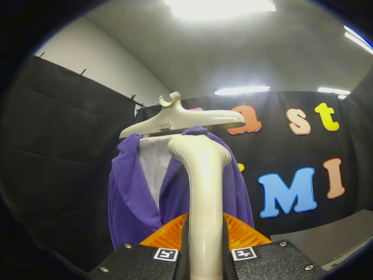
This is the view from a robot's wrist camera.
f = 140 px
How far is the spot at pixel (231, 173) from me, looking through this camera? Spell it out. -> Twenty-four centimetres.
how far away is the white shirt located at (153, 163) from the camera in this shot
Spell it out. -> Thirty-two centimetres.
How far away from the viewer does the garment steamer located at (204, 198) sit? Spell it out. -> Eleven centimetres.
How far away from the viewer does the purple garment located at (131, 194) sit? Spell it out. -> Twenty-seven centimetres.
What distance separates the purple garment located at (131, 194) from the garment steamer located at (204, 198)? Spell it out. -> Twenty-two centimetres.
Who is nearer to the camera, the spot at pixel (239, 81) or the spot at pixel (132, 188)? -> The spot at pixel (132, 188).
